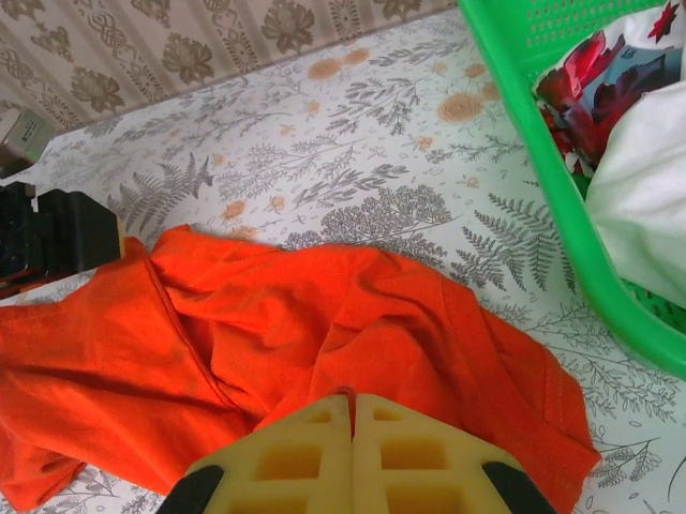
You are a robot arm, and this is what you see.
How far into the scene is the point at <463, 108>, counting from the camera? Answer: 0.393 m
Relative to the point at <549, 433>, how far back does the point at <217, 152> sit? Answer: 0.237 m
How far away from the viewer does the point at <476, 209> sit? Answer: 0.330 m
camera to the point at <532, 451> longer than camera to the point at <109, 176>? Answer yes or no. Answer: No
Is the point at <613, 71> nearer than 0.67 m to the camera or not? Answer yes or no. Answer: Yes
